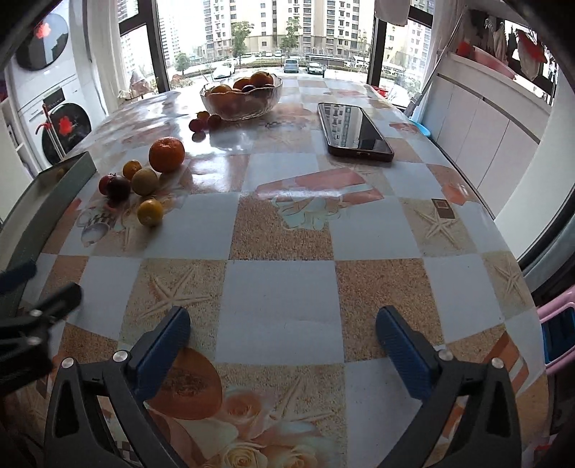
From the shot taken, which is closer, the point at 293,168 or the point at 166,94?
the point at 293,168

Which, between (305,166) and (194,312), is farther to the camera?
(305,166)

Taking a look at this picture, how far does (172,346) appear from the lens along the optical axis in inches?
3.36

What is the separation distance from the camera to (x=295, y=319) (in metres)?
0.11

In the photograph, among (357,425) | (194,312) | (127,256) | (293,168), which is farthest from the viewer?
(293,168)

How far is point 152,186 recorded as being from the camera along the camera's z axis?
0.568 feet

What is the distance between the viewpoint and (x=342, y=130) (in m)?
0.23

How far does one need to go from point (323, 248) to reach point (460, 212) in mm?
148

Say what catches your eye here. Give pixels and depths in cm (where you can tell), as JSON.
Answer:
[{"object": "washing machine", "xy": [65, 126]}, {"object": "dark plum", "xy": [118, 187], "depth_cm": 16.6}, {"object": "glass bowl", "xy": [241, 95]}, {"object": "black phone", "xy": [354, 130], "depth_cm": 23.2}]

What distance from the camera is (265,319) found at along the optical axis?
11.2 cm

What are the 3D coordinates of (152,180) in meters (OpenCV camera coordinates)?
(-0.118, -0.059, 0.170)

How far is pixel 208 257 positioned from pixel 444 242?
0.17 m

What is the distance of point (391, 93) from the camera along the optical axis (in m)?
1.54

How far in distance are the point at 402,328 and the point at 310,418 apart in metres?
0.06

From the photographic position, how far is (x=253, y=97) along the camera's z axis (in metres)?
0.24

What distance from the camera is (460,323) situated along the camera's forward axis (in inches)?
3.98

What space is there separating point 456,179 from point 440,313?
0.18 meters

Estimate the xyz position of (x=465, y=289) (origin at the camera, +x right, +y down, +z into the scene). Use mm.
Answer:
(130, 31, 114)
